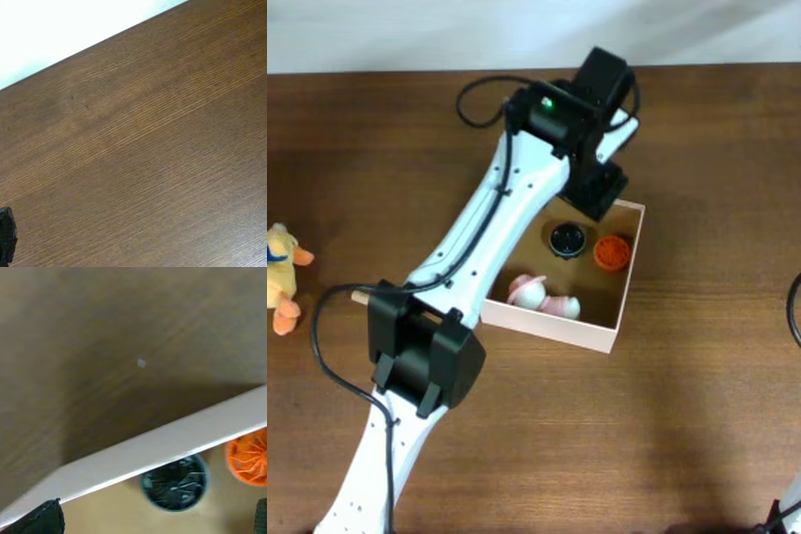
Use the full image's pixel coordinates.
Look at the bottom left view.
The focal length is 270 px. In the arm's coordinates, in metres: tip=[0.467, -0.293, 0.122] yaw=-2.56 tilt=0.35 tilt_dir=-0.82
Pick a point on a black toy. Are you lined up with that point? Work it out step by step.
Black toy: pixel (175, 481)
Where the gripper would land: (169, 442)
Offset right in the image ~ 0.006 m
Offset up in the image ~ -0.024 m
Image right, in the arm's axes = (cos(yaw), sin(yaw)) = (cos(-2.56), sin(-2.56)) = (-0.836, -0.549)
Image up, in the arm's axes = (-sin(yaw), cos(yaw)) = (0.549, -0.836)
Move = offset right * image right + offset up * image up = 0.006 * (-0.836, -0.549) + (-0.024) * (0.549, -0.836) = (-0.018, 0.017) m
Target = tip + move = (0.467, -0.293) + (-0.018, 0.017) = (0.449, -0.276) m
Distance to move = sqrt((-0.018)**2 + 0.017**2) = 0.025 m
Lined up (within 0.02 m)? 0.025 >= 0.02, so no
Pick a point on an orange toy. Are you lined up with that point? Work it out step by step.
Orange toy: pixel (263, 454)
Where the gripper would land: (169, 442)
Offset right in the image ~ 0.068 m
Offset up in the image ~ -0.002 m
Image right, in the arm's axes = (cos(yaw), sin(yaw)) = (cos(-2.56), sin(-2.56)) = (-0.836, -0.549)
Image up, in the arm's axes = (-sin(yaw), cos(yaw)) = (0.549, -0.836)
Move = offset right * image right + offset up * image up = 0.068 * (-0.836, -0.549) + (-0.002) * (0.549, -0.836) = (-0.058, -0.036) m
Target = tip + move = (0.467, -0.293) + (-0.058, -0.036) = (0.409, -0.329) m
Distance to move = sqrt((-0.058)**2 + (-0.036)**2) = 0.068 m
Lined up (within 0.02 m)? 0.068 >= 0.02, so no
